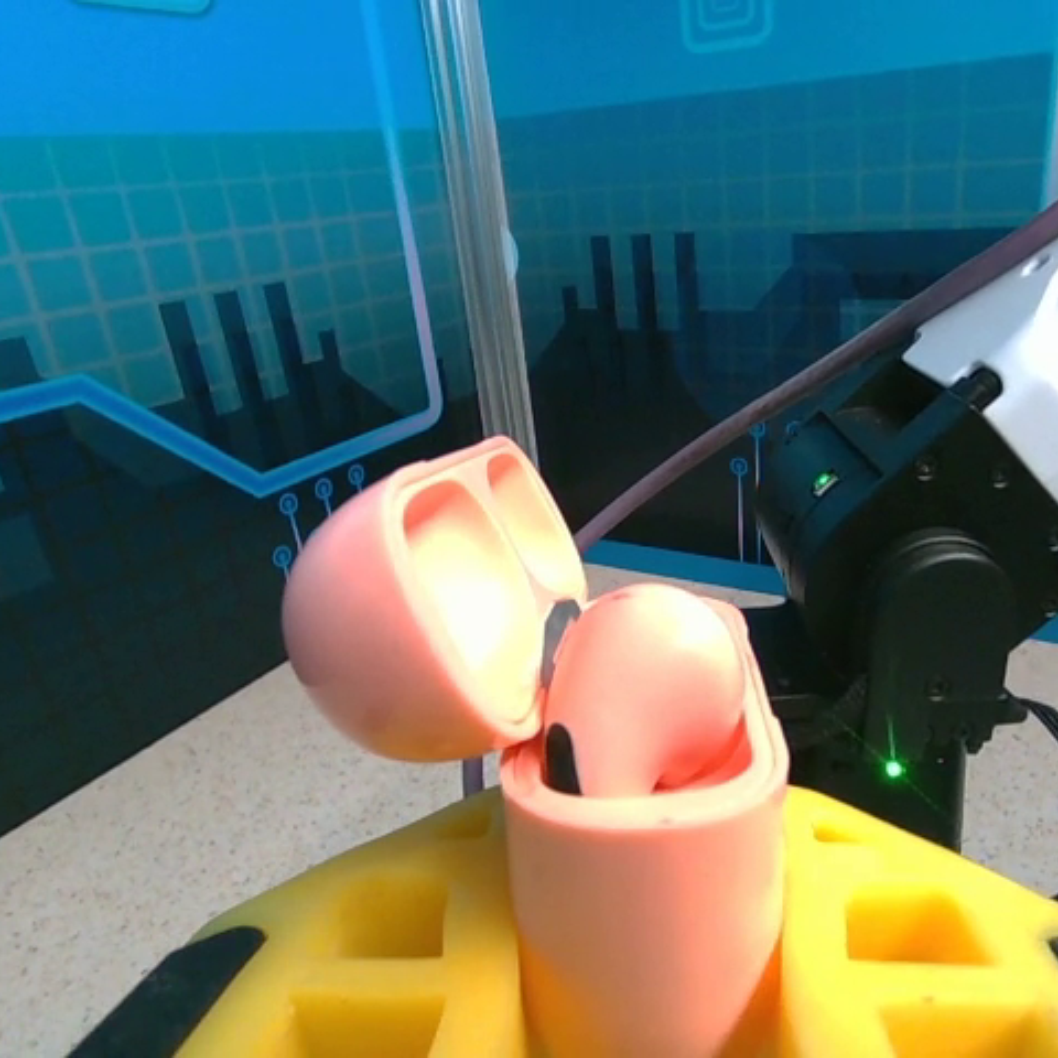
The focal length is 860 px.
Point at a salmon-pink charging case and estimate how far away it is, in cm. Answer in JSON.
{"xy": [424, 594], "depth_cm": 5.5}
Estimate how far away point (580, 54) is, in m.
0.722
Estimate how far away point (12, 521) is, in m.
0.524
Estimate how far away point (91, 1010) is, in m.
0.412
